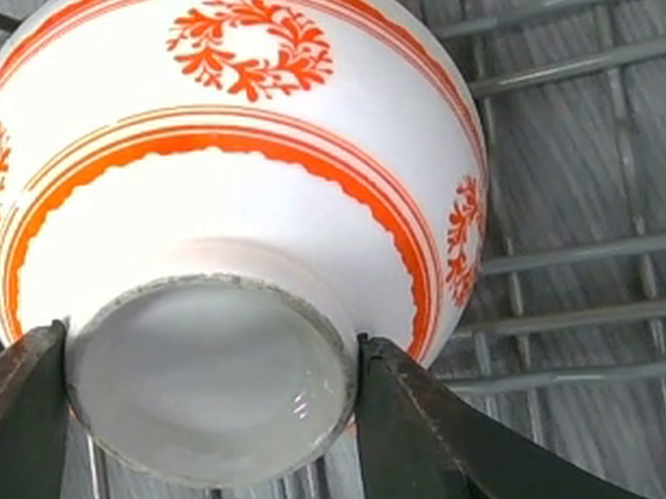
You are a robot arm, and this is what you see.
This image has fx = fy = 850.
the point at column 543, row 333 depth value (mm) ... 208
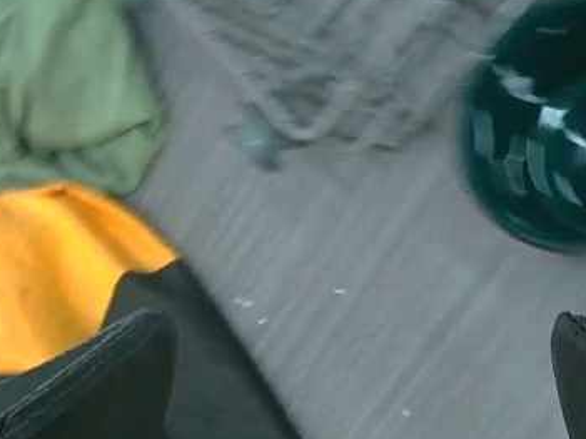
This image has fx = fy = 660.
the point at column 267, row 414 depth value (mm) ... 362
